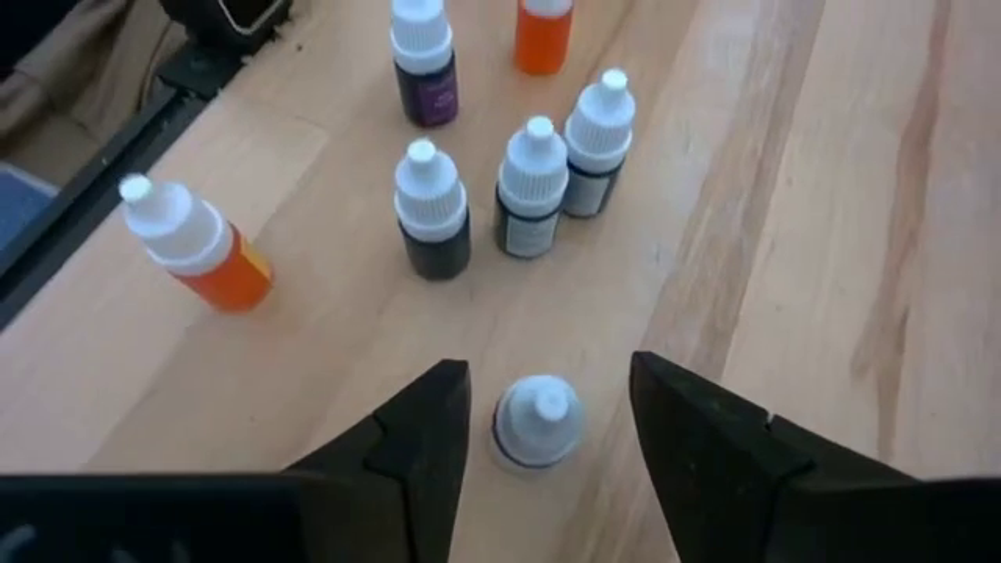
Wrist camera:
The range from the camera to the white-capped bottle is 9.4cm.
The real width of the white-capped bottle is roughly 1.9cm.
